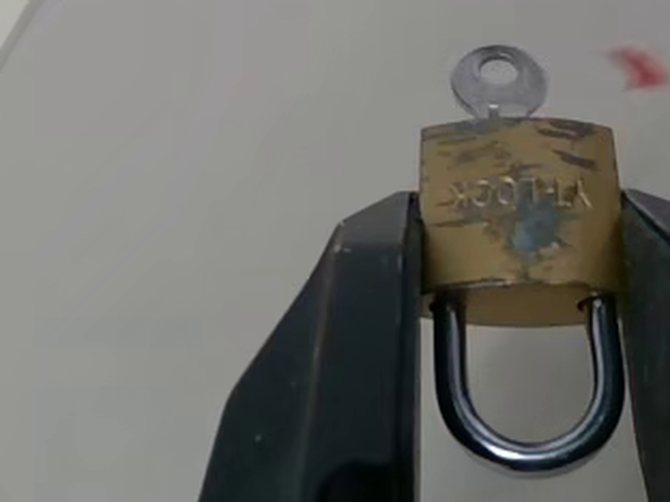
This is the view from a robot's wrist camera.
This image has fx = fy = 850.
Can you tell how far the brass padlock at (520, 215) is from the camera in inches? Depth: 4 inches.
Tell me which of the spot at pixel (565, 314) and the spot at pixel (404, 290) sits nearer to the lens. The spot at pixel (404, 290) is the nearer one.
Depth of the spot at pixel (467, 309) from the viewer in inches? Looks like 4 inches.
How much distance separates the camera from the spot at pixel (567, 1) in inches? I'd say 8 inches.
Calculate the distance from the spot at pixel (567, 1) to the brass padlock at (520, 215). (Unit: inches) Estimated: 5 inches.
